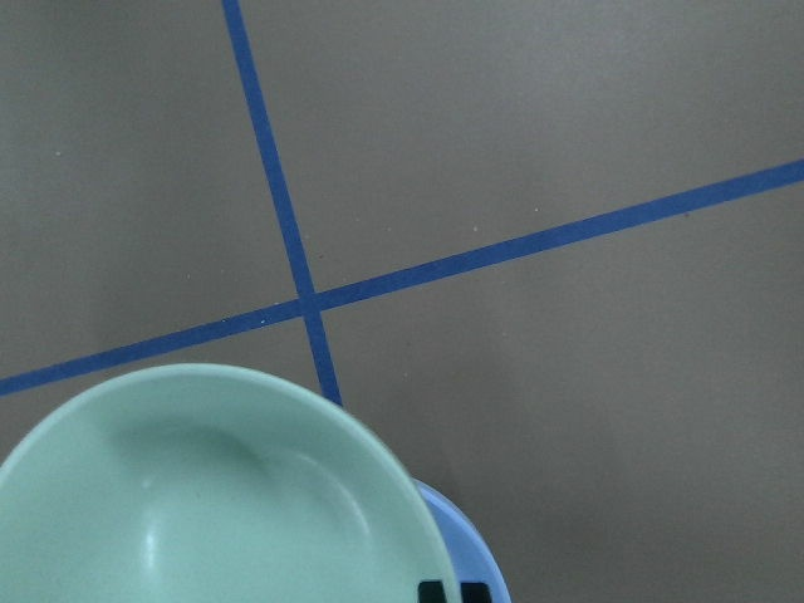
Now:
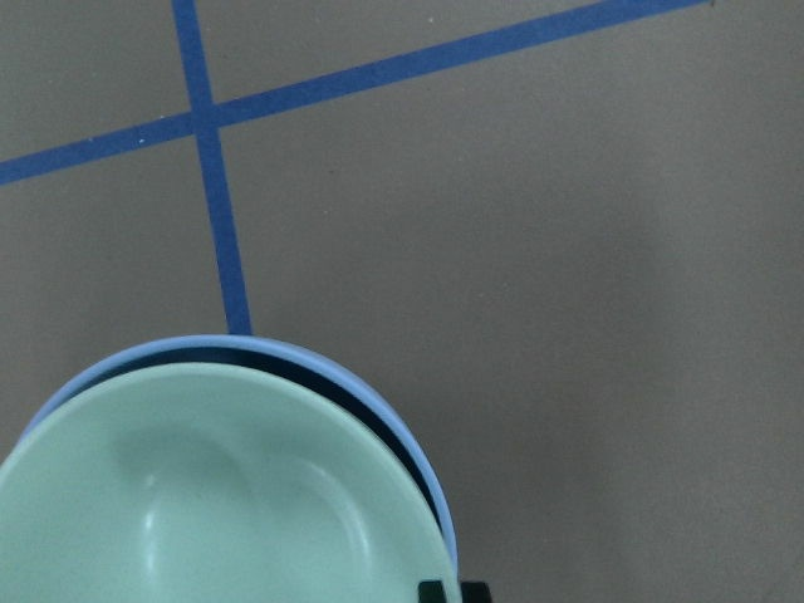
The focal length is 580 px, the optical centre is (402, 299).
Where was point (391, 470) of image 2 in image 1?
moved
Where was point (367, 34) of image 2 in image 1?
[429, 238]
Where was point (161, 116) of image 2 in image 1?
[276, 303]
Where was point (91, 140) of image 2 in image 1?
[223, 321]
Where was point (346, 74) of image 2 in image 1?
[415, 269]
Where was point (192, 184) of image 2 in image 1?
[303, 354]
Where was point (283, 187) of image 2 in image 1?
[372, 356]
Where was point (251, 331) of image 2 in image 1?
hidden
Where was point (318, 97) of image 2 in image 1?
[395, 287]
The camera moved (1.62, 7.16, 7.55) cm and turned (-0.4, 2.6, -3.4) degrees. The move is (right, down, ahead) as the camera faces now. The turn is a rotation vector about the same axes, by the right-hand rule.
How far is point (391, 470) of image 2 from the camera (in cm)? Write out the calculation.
Same point in image 1: it moved, so can't triangulate
Depth ~ 17.0 cm
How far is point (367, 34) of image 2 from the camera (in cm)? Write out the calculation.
Same point in image 1: (429, 238)
Lens distortion: small
Corrected for the turn = (429, 238) rotated by (0.4, -2.6, 3.4) degrees = (406, 235)
Parallax in y = 235 - 34 = 201 px
Pixels from centre = 235 - 299 = -64 px
Depth = (focal length * move down - pixels from centre * move ahead) / parallax = (580 * 7.16 - (-64) * 7.55) / 201 = (4152.8 - (-483.2)) / 201 = 4636 / 201 = 23.1 cm
